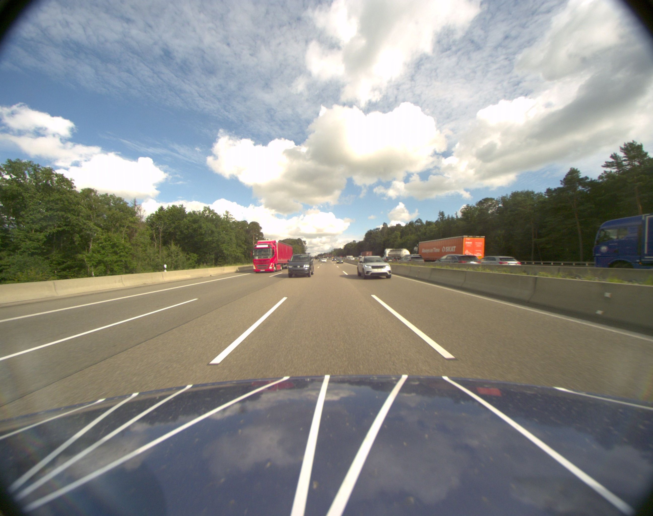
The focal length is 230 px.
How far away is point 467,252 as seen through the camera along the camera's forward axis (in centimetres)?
2734

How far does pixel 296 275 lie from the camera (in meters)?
19.1

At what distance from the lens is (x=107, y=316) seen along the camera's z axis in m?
7.40

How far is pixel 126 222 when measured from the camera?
53.5 meters

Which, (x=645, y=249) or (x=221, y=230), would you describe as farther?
(x=221, y=230)

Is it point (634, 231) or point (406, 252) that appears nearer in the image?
point (634, 231)

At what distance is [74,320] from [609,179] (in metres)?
69.9

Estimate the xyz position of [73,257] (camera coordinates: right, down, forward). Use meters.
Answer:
(-57.34, -0.78, 51.65)

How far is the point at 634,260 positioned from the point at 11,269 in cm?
7262

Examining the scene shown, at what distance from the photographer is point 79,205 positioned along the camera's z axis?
158 feet

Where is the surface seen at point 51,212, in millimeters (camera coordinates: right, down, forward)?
(-51473, -8954, 42656)

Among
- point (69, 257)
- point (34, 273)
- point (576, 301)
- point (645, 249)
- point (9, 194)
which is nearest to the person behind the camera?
point (576, 301)

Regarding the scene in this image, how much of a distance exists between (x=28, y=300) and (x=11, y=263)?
48.6 meters

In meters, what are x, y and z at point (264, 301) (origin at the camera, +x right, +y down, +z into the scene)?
(-2.55, 1.65, 9.25)

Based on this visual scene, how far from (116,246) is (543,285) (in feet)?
175

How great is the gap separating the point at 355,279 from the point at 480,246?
19101 mm

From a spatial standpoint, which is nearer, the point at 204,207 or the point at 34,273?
the point at 34,273

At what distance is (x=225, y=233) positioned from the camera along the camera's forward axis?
199ft

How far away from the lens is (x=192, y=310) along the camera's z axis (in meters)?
7.92

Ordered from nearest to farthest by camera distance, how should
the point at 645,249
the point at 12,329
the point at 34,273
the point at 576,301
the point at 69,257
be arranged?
1. the point at 576,301
2. the point at 12,329
3. the point at 645,249
4. the point at 34,273
5. the point at 69,257

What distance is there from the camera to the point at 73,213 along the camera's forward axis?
42742 mm

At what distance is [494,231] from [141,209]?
10554 centimetres

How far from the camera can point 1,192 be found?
39.5 m
